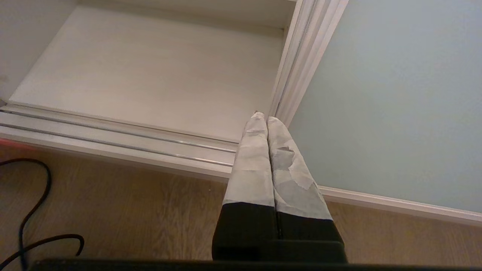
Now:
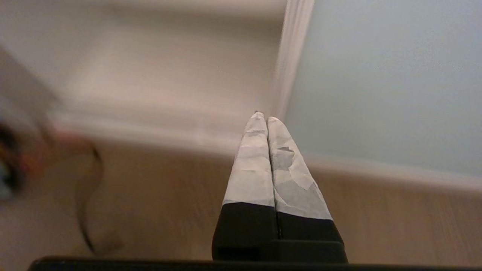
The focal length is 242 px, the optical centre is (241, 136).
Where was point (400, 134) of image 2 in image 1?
[424, 166]
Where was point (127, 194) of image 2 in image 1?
[84, 220]
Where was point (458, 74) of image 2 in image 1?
out of view
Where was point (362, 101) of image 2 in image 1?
[387, 130]
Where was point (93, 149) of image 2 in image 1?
[44, 161]
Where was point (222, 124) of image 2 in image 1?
[203, 136]
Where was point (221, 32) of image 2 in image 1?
[206, 21]
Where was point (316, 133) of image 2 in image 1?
[319, 159]
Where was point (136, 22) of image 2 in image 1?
[102, 3]
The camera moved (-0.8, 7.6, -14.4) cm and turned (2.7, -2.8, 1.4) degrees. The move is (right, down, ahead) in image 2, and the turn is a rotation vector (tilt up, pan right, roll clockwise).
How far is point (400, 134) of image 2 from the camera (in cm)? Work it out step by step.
Same point in image 1: (424, 166)
Lens distortion: small
Corrected for the turn = (424, 166) rotated by (-2.7, 2.8, -1.4) degrees = (446, 174)
Shift in x = 446 - 400 = 46 px
Pixels from centre = 446 - 241 = 205 px
Depth = (focal length * move right - pixels from centre * move ahead) / shift = (242 * (-0.8) - 205 * (-14.4)) / 46 = (-193.6 - (-2952)) / 46 = 2758.4 / 46 = 60.0 cm
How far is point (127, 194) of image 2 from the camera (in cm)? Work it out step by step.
Same point in image 1: (84, 220)
Lens distortion: small
Corrected for the turn = (84, 220) rotated by (-2.7, 2.8, -1.4) degrees = (100, 234)
Shift in y = 234 - 194 = 40 px
Pixels from centre = 234 - 136 = 98 px
Depth = (focal length * move down - pixels from centre * move ahead) / shift = (242 * 7.6 - 98 * (-14.4)) / 40 = (1839.2 - (-1411.2)) / 40 = 3250.4 / 40 = 81.3 cm
